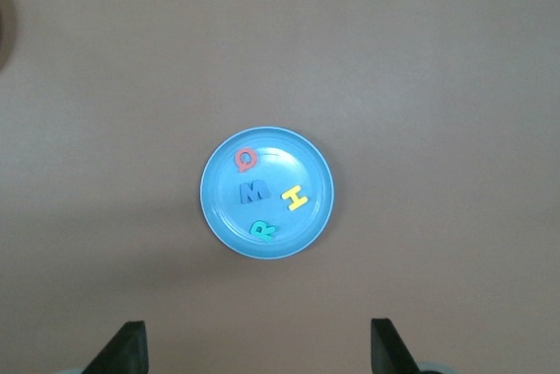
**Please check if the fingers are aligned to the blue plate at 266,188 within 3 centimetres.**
Yep

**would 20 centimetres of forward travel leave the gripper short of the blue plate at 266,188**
Yep

